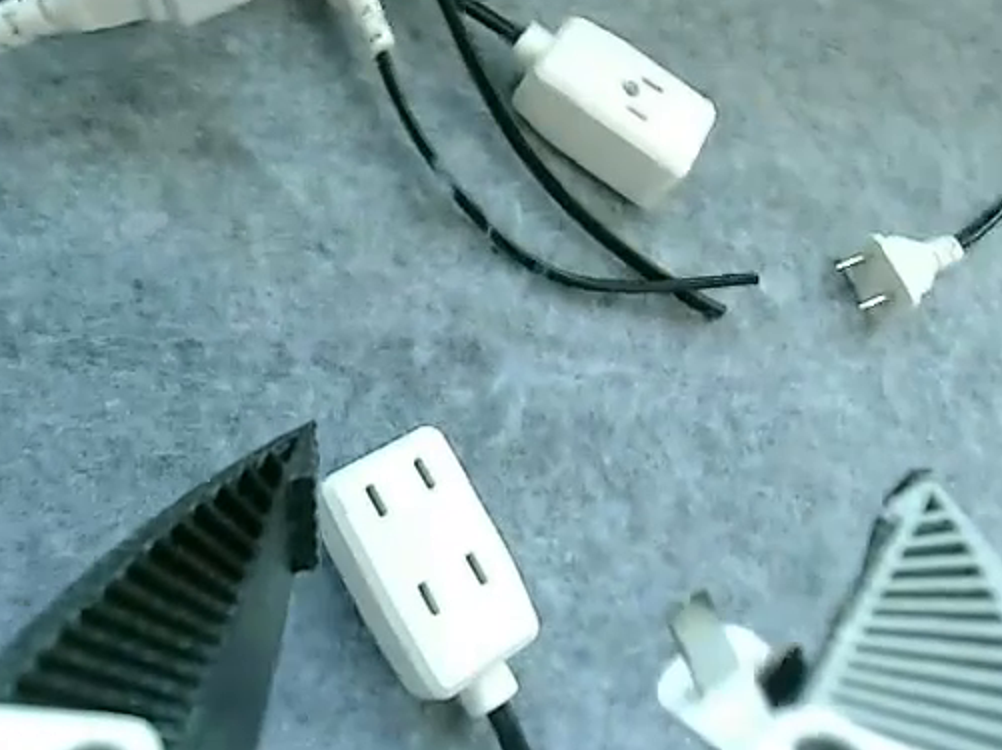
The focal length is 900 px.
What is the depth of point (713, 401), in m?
0.238
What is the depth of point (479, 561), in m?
0.185
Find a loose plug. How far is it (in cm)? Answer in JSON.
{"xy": [889, 267], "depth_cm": 25.4}
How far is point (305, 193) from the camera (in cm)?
23.6
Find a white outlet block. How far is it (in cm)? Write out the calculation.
Location: (431, 559)
Endpoints: (368, 457), (497, 703)
Size in pixels = √((497 − 368)² + (703 − 457)²) = 278 px
True size ≈ 5.6 cm
Distance from the camera = focal length × true size ÷ size in pixels = 900 × 5.6 ÷ 278 = 18.1 cm
